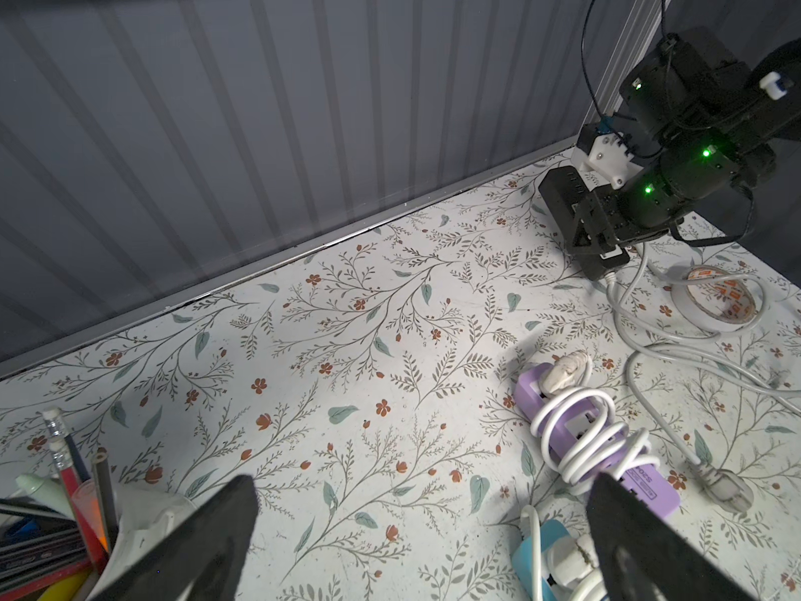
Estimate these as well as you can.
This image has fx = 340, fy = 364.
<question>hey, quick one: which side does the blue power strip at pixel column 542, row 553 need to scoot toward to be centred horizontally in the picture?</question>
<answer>Left</answer>
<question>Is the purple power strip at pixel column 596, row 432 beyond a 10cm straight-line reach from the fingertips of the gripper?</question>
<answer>Yes</answer>
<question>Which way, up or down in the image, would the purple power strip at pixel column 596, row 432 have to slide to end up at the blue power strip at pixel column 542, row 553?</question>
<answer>Down</answer>
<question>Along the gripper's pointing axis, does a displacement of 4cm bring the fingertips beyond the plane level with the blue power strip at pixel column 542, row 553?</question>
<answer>No</answer>
